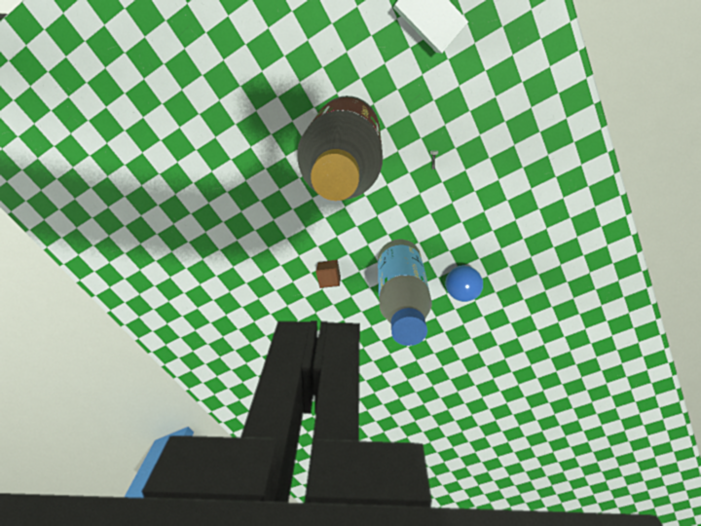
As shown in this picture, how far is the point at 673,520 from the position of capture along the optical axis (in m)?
0.66

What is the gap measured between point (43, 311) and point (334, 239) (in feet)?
5.23

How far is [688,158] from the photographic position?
1179 millimetres

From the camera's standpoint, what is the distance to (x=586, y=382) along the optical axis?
532 mm

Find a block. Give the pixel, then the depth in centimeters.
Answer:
(432, 20), 32.2 centimeters

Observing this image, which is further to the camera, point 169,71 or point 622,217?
point 622,217

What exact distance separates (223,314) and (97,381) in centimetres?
156.0

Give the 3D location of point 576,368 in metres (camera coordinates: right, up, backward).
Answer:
(0.290, -0.135, -0.522)

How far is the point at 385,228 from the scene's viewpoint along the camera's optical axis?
0.44 m

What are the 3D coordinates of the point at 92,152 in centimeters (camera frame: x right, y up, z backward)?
(-26.3, 11.3, -41.6)

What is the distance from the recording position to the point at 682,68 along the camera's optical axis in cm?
107.2

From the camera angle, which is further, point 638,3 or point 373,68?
point 638,3

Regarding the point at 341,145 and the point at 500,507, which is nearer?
the point at 341,145

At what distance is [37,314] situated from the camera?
155.0 centimetres

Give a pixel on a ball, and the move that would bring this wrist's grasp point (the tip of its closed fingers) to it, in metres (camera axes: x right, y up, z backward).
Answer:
[463, 283], offset (0.128, 0.000, -0.314)

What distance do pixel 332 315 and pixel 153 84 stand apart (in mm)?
306

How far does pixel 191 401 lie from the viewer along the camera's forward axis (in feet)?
5.70

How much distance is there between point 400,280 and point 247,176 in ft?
0.63

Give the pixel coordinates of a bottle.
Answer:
[342, 143]

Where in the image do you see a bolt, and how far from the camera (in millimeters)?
[433,158], 399 millimeters

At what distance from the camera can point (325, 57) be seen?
14.40 inches
